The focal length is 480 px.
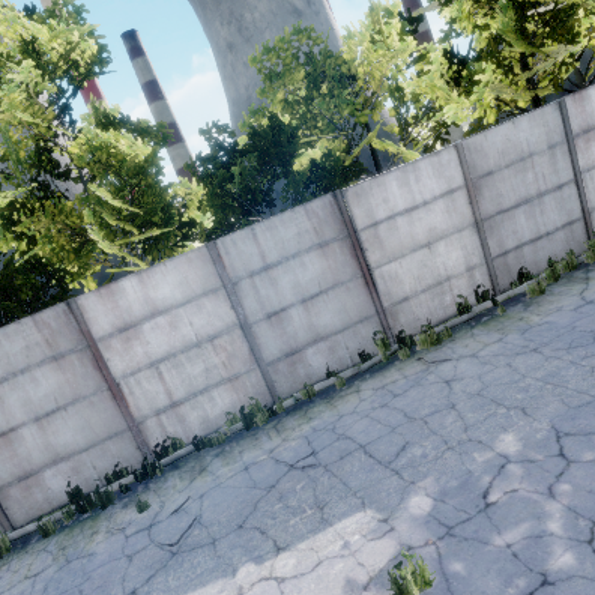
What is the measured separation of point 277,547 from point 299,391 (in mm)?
4564

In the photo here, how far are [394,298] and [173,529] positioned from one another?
6.44m

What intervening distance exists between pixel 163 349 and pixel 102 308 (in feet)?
4.66

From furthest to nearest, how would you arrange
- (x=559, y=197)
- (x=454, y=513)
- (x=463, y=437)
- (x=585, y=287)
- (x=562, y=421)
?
(x=559, y=197), (x=585, y=287), (x=463, y=437), (x=562, y=421), (x=454, y=513)

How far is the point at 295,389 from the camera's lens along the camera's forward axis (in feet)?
34.5

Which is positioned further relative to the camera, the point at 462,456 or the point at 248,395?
the point at 248,395

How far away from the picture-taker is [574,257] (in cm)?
1131

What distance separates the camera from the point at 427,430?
7397mm

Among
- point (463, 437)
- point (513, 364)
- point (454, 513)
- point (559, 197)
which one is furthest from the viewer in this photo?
point (559, 197)

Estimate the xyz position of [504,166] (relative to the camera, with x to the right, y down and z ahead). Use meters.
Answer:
(4.70, -3.00, 11.13)

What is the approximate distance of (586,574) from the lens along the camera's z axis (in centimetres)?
435

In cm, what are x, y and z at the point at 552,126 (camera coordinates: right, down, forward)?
(589, -395, 1134)

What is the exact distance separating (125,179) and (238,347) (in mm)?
4148

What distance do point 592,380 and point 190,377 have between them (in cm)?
712

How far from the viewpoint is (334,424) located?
8.64 m

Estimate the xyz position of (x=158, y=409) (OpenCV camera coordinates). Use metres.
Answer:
(-2.87, 2.31, 9.80)

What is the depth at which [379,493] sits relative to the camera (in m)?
6.41

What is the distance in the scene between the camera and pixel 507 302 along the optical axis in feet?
36.2

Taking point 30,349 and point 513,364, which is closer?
point 513,364

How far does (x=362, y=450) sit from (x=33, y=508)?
22.1 ft

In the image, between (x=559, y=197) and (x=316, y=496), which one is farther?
(x=559, y=197)

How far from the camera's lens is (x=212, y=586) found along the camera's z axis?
5.89 m

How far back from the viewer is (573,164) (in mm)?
11621
